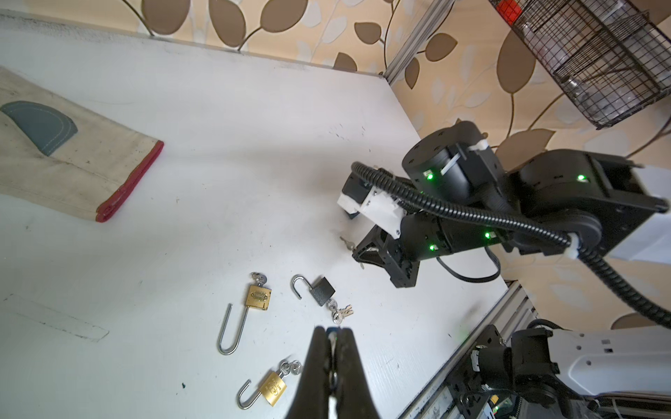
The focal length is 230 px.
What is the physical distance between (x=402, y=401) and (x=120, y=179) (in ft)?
1.614

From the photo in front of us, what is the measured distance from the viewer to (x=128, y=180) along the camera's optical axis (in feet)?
0.993

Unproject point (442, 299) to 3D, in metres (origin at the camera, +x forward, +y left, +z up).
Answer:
(0.485, -0.223, -0.175)

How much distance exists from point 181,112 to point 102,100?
0.097m

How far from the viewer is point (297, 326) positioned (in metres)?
0.333

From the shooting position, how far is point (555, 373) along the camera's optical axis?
312 millimetres

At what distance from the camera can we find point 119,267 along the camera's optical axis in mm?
270

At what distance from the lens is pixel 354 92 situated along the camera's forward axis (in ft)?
2.197

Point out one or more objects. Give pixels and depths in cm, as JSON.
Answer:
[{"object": "tabletop", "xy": [217, 163], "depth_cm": 38.2}]

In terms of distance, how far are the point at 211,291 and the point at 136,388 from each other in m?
0.105

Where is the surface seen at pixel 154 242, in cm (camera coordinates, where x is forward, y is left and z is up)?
(29.7, 22.9, -3.9)

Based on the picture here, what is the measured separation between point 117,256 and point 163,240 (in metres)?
0.046

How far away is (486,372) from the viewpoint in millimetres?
410

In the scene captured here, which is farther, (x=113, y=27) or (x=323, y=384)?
(x=113, y=27)

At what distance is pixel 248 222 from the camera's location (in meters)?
0.364

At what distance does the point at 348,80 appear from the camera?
0.680 meters

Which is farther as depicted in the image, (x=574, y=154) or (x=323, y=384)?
(x=574, y=154)

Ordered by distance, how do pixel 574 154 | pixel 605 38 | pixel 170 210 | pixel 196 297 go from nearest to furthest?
pixel 574 154, pixel 196 297, pixel 170 210, pixel 605 38
